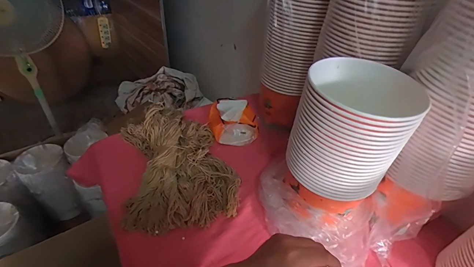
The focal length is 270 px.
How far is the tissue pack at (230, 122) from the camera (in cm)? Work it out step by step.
Opposite edges: (208, 124), (257, 124)
Actual size ≈ 13.3 cm
Apparent size = 257 - 208 = 49 px
Depth = focal length · actual size / apparent size = 270 · 13.3 / 49 = 73.3 cm
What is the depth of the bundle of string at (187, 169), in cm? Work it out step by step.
Opposite edges: (161, 103), (161, 233)
Actual size ≈ 30.2 cm
Apparent size = 233 - 103 = 130 px
Depth = focal length · actual size / apparent size = 270 · 30.2 / 130 = 62.7 cm
